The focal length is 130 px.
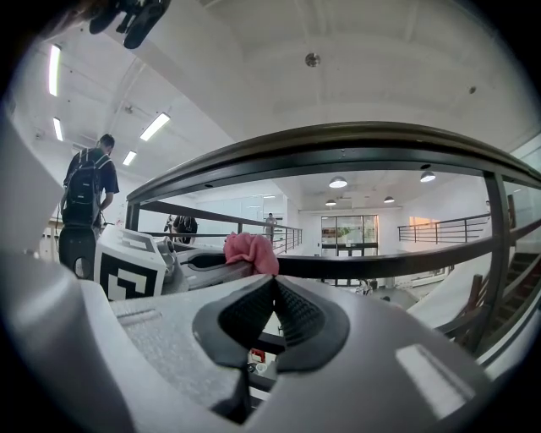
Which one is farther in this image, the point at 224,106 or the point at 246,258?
the point at 224,106

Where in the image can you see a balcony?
(448, 227)

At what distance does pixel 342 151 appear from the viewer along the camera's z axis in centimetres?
17.1

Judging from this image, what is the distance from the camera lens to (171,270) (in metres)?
0.120

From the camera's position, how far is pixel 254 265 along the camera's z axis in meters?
0.181

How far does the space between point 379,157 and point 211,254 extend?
30.4cm

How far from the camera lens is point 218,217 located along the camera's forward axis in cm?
124.9

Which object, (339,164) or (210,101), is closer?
(339,164)

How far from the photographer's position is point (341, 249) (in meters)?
6.384

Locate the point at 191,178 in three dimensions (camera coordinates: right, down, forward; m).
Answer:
(-0.205, -0.086, 0.277)

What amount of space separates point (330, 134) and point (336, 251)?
7375 millimetres

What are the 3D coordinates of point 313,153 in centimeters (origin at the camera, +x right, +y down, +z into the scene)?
(6.1, -9.5, 18.7)

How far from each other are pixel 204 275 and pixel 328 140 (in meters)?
0.255

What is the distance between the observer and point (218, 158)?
24.1 centimetres

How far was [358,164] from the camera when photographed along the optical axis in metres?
0.174

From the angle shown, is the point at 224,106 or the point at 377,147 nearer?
the point at 377,147

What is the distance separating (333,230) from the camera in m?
6.506

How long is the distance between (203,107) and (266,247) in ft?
5.410
